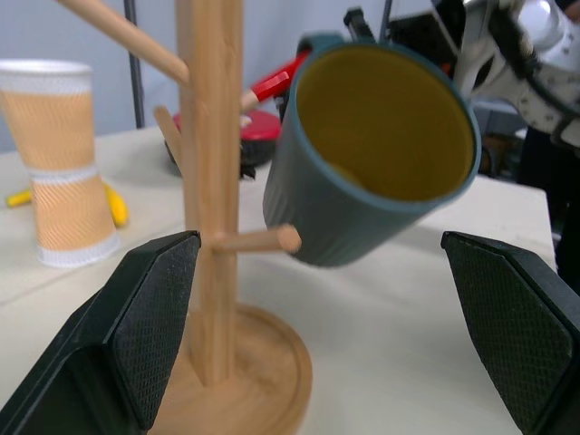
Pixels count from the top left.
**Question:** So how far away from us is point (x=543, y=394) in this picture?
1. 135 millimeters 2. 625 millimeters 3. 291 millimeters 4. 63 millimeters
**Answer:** 4

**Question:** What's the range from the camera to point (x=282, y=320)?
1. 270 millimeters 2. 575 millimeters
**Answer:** 1

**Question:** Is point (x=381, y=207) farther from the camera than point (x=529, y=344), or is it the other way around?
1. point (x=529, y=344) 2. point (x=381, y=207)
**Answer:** 2

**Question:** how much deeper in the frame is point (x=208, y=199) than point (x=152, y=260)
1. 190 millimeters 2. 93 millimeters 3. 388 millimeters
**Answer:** 2

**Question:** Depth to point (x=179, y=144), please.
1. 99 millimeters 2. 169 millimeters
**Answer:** 2

